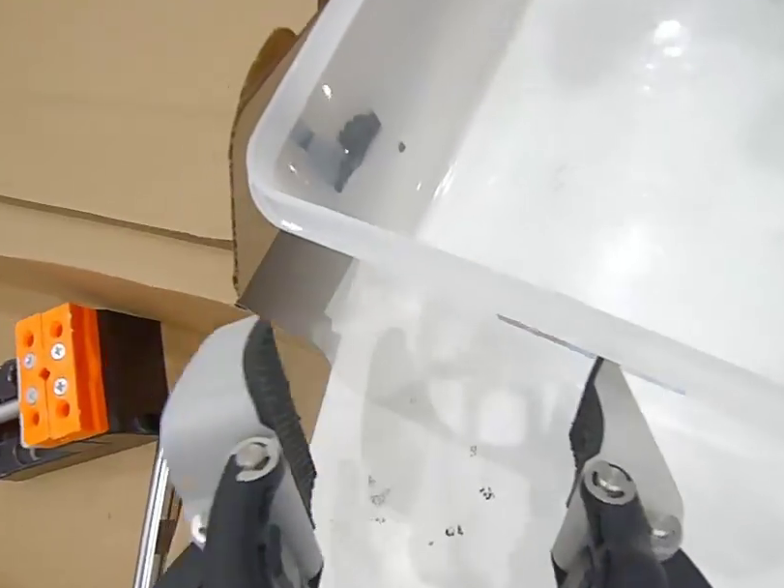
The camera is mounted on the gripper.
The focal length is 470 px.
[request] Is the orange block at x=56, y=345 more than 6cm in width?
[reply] No
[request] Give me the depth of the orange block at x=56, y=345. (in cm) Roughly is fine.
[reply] ~19cm
